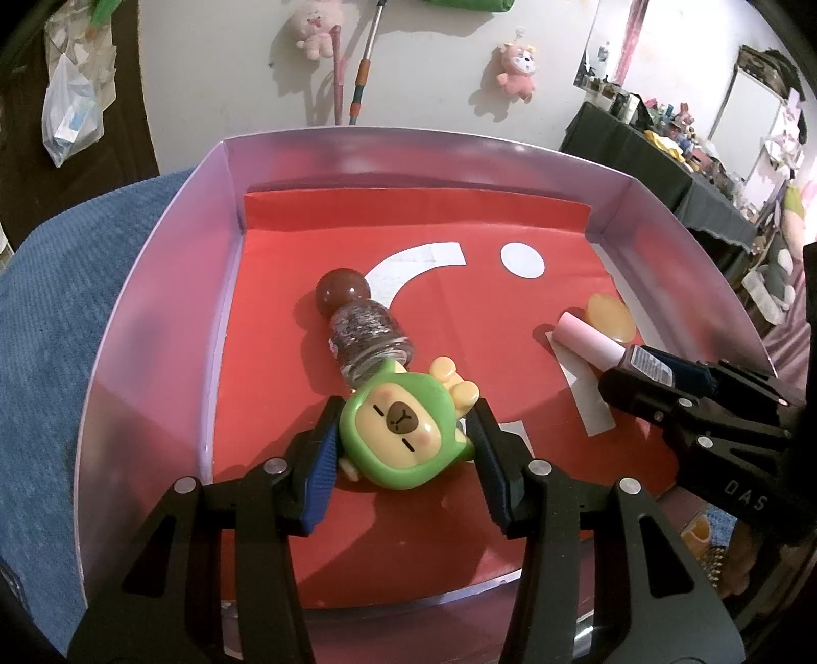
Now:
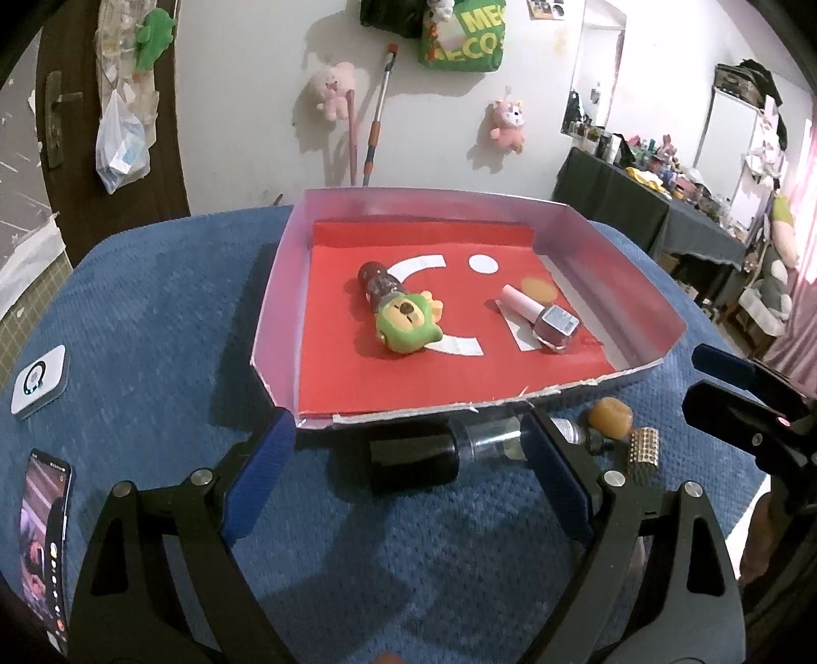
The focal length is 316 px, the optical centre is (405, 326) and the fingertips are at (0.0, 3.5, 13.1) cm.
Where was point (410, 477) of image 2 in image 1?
out of view
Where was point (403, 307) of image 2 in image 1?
[395, 414]
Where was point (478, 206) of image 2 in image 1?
[510, 166]
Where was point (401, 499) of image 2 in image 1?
out of view
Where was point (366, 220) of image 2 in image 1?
[336, 185]
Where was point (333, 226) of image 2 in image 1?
[279, 195]
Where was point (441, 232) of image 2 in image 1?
[458, 204]
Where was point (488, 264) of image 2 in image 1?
[530, 261]
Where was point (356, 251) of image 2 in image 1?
[320, 235]
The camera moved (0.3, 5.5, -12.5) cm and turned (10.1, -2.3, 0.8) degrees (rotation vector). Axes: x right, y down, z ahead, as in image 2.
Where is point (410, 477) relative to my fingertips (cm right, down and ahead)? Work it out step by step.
In image 1: out of view, so can't triangulate
Depth ≈ 14.0 cm
Right of the camera ≈ 0.2 cm
Down from the camera ≈ 7.3 cm
Offset = (right, down, depth) - fingertips = (0.2, 7.3, 14.0) - (0.0, 3.5, 13.1) = (0.2, 3.8, 0.9) cm
Between the fingers? no
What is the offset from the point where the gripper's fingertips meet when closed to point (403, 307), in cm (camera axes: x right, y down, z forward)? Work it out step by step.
In image 1: (395, 414)
Lens distortion: small
Without the rotation = (395, 414) rotated by (-10.1, 2.3, -0.8) degrees = (409, 478)
Disparity in y = 478 - 307 = 171 px
Pixels from centre = 478 - 326 = 152 px
Depth = (focal length * move down - pixels from centre * move ahead) / disparity = (316 * 5.5 - 152 * (-12.5)) / 171 = (1738 - (-1900)) / 171 = 3638 / 171 = 21.3 cm
Right of the camera = (x - centre x) * depth / focal length = (403 - 405) * 21.3 / 316 = -0.1 cm
Down from the camera = (y - centre y) * depth / focal length = (307 - 326) * 21.3 / 316 = -1.3 cm
Offset = (right, down, depth) - fingertips = (-0.1, -1.3, 21.3) - (0.0, 3.5, 13.1) = (-0.1, -4.8, 8.2) cm
Between the fingers? no
